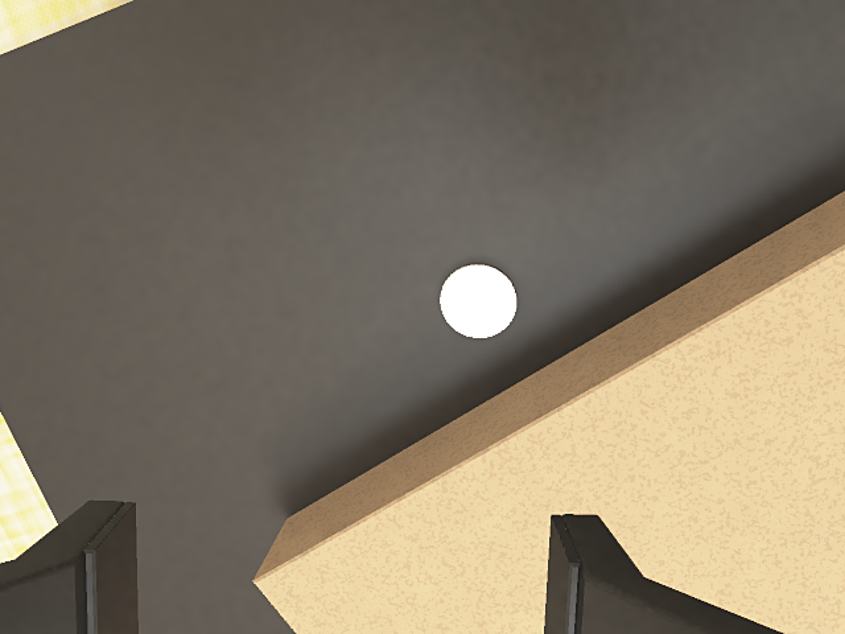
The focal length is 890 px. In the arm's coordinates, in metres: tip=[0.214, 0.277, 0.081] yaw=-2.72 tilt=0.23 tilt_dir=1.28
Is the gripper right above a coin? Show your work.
Coin: pixel (478, 300)
Spot straight below the gripper: (449, 308)
Gap right in the picture ≈ 0.009 m
Gap up in the picture ≈ 0.004 m
Picture right, in the arm's axes = (cos(yaw), sin(yaw)) = (cos(-2.72), sin(-2.72)) = (-0.912, -0.409)
Picture up, in the arm's axes = (-sin(yaw), cos(yaw)) = (0.409, -0.912)
Move = gap right × picture right + gap up × picture up = 0.009 × (-0.912, -0.409) + 0.004 × (0.409, -0.912) = (-0.007, -0.007) m
Target = tip + move = (0.214, 0.277) + (-0.007, -0.007) = (0.207, 0.270) m
Length of the move = √((-0.007)² + (-0.007)²) = 0.010 m
Lined up (within 0.02 m)? 0.010 < 0.02, so yes
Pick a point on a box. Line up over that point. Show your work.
Box: pixel (703, 456)
Spot straight below the gripper: (449, 308)
Gap right in the picture ≈ 0.072 m
Gap up in the picture ≈ -0.023 m
Picture right, in the arm's axes = (cos(yaw), sin(yaw)) = (cos(-2.72), sin(-2.72)) = (-0.912, -0.409)
Picture up, in the arm's axes = (-sin(yaw), cos(yaw)) = (0.409, -0.912)
Move = gap right × picture right + gap up × picture up = 0.072 × (-0.912, -0.409) + (-0.023) × (0.409, -0.912) = (-0.075, -0.008) m
Target = tip + move = (0.214, 0.277) + (-0.075, -0.008) = (0.139, 0.269) m
Length of the move = √((-0.075)² + (-0.008)²) = 0.075 m
Lined up before moving (within 0.02 m)? 0.075 ≥ 0.02, so no
